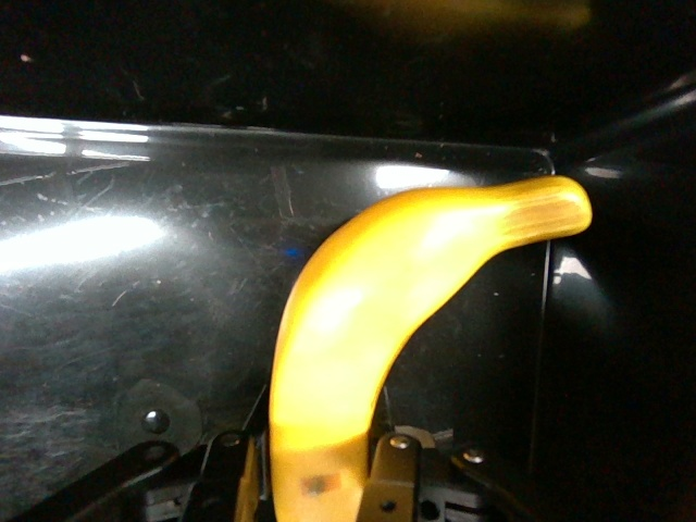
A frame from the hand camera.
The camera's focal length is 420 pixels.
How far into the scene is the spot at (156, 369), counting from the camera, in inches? Estimated at 6.1 inches.
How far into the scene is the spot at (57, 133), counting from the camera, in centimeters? Looks like 14.6 centimeters.
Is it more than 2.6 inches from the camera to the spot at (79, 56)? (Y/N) Y
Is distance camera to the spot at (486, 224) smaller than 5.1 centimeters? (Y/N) N
